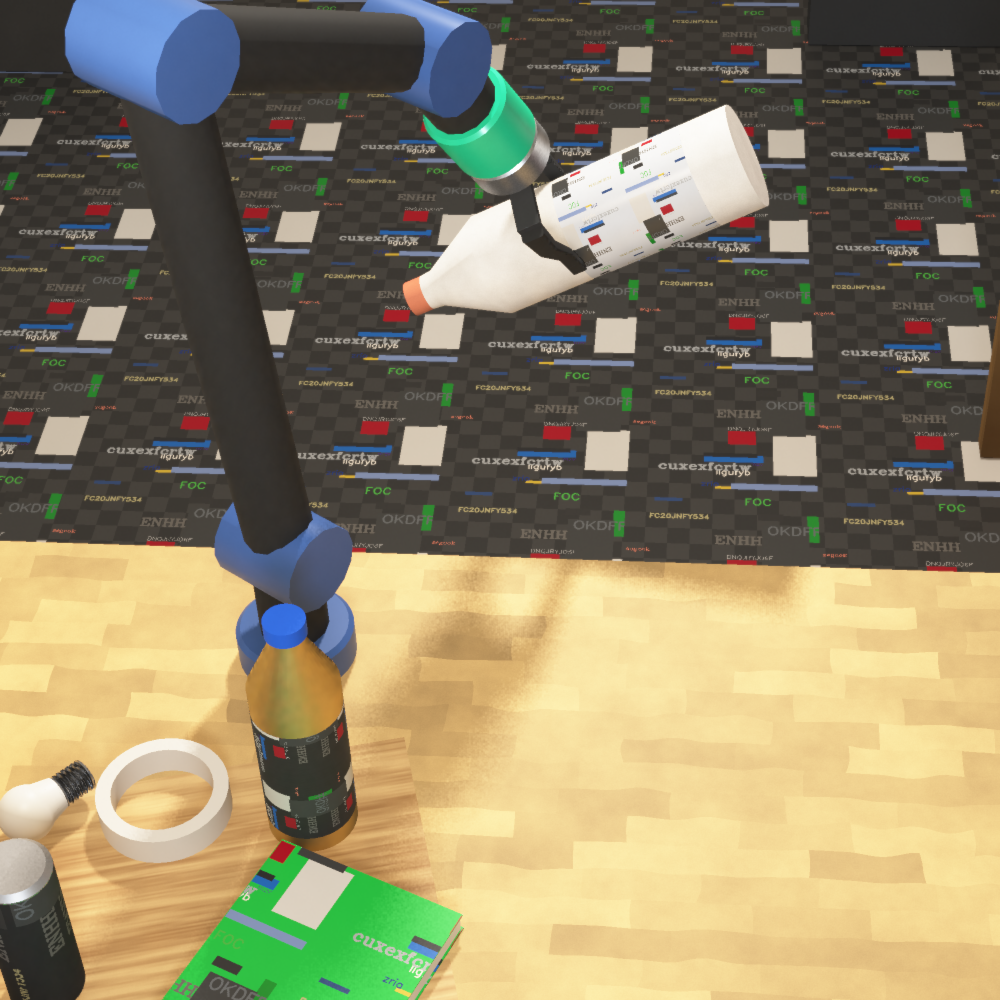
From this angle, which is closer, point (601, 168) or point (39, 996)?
point (39, 996)

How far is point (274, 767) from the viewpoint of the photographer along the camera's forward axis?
4.906 ft

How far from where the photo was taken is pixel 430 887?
60.03 inches

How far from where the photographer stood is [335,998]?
4.724 ft

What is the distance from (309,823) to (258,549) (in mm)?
207

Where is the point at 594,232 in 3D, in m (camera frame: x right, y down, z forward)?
(0.076, -0.216, 1.724)

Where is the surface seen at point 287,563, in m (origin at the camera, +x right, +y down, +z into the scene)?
(-0.157, 0.047, 1.575)

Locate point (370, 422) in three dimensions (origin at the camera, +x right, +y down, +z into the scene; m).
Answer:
(-0.178, -0.106, 2.923)

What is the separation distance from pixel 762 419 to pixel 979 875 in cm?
143.2

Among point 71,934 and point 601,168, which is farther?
point 601,168

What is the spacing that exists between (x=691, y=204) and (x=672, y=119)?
1.794 metres

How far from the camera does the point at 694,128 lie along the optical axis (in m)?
1.704

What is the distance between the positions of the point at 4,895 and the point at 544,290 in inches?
26.86

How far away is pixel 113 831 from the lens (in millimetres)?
1543

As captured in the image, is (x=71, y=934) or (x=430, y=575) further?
(x=430, y=575)

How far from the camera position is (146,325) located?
10.173 feet

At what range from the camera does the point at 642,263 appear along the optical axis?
316.8 centimetres

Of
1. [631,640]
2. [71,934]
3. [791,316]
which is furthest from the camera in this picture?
[791,316]

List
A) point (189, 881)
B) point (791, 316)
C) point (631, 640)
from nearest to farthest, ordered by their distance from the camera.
1. point (189, 881)
2. point (631, 640)
3. point (791, 316)

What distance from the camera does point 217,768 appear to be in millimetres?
1582

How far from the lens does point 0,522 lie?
280.1 centimetres

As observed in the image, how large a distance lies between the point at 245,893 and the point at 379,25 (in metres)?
0.612

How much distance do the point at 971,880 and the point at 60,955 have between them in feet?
2.085
